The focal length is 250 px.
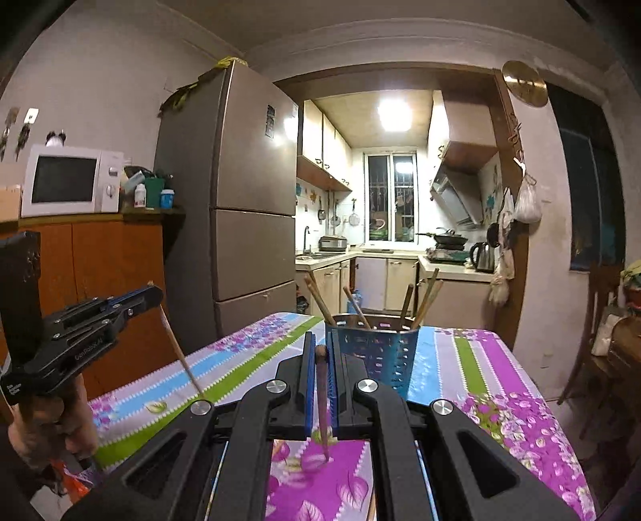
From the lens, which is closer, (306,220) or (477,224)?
(477,224)

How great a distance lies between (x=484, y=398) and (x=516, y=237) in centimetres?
116.0

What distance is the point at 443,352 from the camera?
0.535 metres

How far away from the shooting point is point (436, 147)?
1858 mm

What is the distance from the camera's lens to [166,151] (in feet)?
3.195

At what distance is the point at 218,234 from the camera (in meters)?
0.841

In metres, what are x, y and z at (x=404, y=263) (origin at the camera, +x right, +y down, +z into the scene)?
(1.030, -0.118, 2.865)

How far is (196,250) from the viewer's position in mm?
896

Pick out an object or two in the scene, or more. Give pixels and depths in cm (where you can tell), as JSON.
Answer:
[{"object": "fridge", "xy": [248, 200], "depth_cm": 96.5}, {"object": "chair", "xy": [593, 327]}, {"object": "orange cabinet", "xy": [104, 281]}, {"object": "floral striped cloth", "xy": [481, 381], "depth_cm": 38.2}]

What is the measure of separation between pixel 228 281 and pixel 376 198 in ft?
9.894

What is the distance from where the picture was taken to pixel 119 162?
25.03 inches

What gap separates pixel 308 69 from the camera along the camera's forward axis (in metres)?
1.256

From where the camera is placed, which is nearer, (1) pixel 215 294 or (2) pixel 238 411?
(2) pixel 238 411

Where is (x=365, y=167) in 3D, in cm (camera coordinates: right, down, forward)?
(68.1, -154.9, 335.5)

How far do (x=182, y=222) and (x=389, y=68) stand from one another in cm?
146.3

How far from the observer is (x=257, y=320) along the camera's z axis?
1059mm

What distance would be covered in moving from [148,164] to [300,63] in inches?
47.81

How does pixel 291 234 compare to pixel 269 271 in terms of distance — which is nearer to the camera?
pixel 269 271
